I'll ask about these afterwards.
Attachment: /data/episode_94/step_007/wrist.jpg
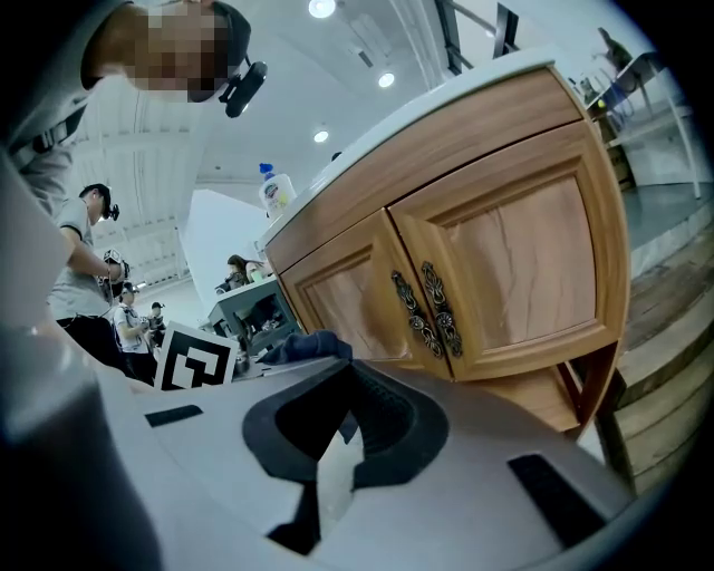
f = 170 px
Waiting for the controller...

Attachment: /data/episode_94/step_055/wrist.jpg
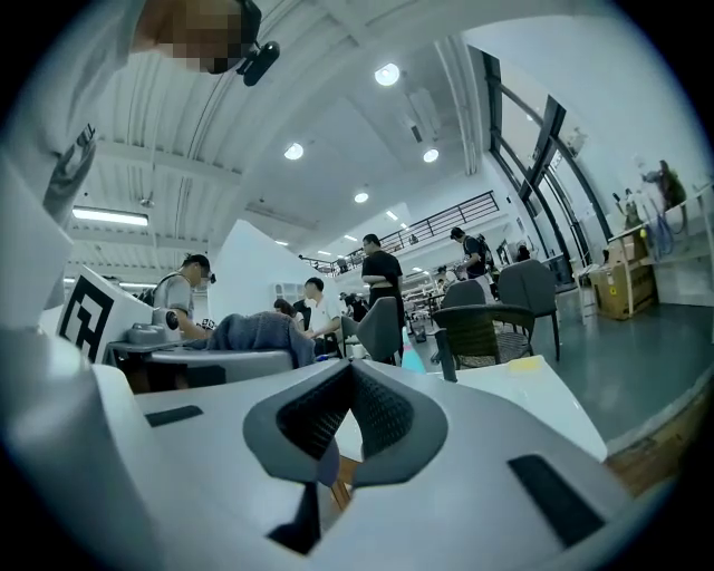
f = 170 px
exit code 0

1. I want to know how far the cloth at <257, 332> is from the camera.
0.11 m
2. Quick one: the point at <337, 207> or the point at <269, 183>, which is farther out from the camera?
the point at <337, 207>
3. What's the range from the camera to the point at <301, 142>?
3.14 m
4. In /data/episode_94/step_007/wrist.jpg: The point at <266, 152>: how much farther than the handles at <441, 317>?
3.58 m
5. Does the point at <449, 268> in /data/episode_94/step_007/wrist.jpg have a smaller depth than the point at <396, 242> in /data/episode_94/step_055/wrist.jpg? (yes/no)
yes
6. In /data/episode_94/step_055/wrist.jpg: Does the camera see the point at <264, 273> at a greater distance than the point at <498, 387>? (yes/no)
yes
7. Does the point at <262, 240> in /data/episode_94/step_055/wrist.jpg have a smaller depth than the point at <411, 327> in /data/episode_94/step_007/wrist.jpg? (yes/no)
no
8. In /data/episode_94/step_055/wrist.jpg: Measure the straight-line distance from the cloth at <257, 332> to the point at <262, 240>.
4.50 m
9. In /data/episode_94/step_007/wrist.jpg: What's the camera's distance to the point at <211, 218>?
2.87 m
